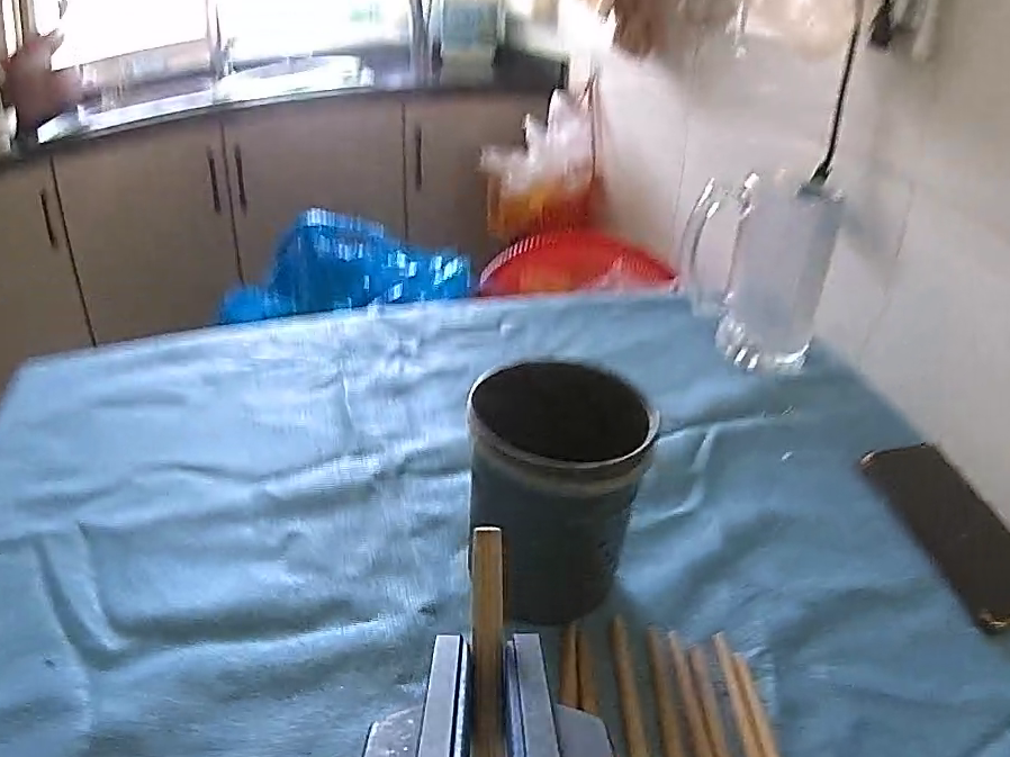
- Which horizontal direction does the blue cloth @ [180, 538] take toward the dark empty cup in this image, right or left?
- Right.
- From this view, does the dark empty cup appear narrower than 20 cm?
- Yep.
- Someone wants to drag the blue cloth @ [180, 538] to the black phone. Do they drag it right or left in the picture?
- Right.
